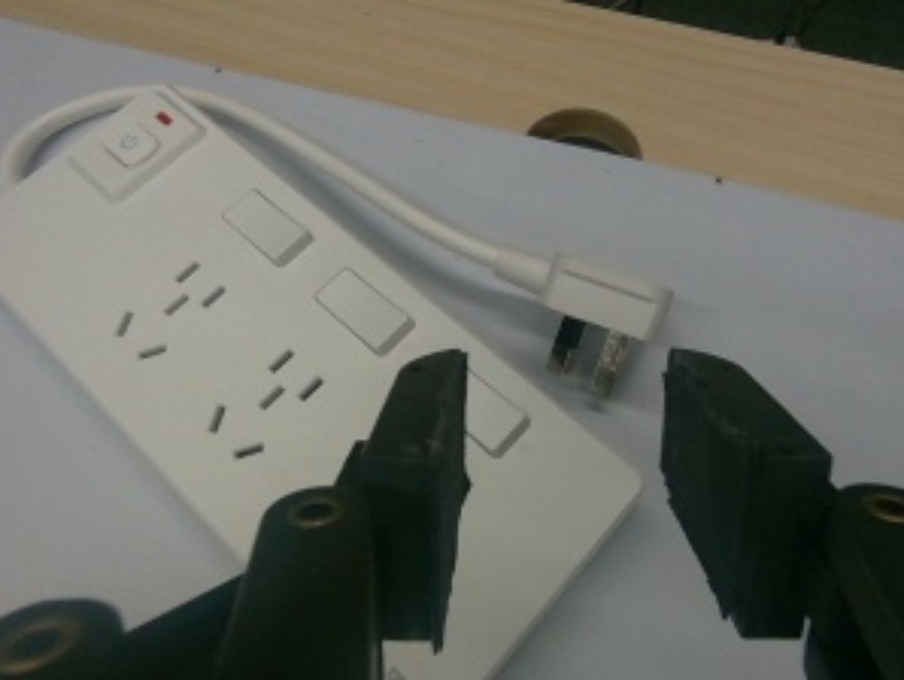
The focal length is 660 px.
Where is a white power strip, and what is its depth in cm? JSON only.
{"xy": [229, 323], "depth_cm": 19.1}
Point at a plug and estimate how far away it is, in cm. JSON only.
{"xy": [605, 299], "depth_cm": 18.0}
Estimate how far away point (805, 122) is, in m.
0.268
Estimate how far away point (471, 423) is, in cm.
17.6
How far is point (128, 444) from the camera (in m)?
0.204
